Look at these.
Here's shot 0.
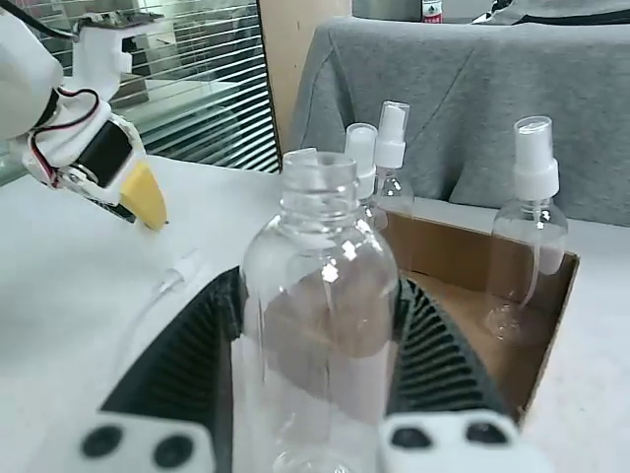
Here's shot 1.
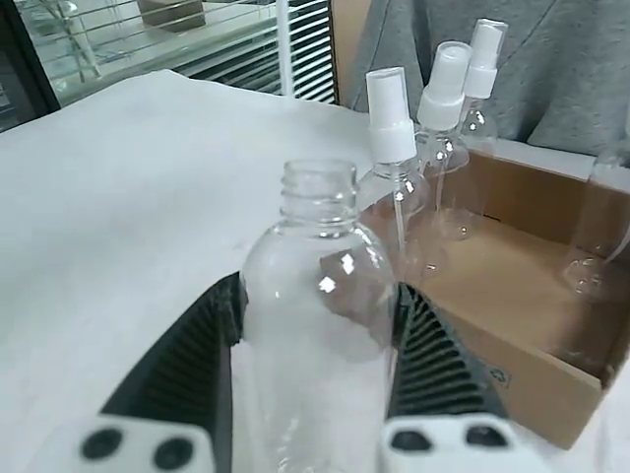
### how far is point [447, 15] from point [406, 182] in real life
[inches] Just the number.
10.4

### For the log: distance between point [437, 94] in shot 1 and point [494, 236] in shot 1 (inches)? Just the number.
5.8

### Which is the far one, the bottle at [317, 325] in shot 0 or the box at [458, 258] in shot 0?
box

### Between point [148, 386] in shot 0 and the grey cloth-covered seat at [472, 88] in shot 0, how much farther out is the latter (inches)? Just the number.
11.8

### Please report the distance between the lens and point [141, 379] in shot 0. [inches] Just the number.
3.5

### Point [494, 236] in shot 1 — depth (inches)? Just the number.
13.4

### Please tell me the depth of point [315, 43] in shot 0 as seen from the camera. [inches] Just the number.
18.4

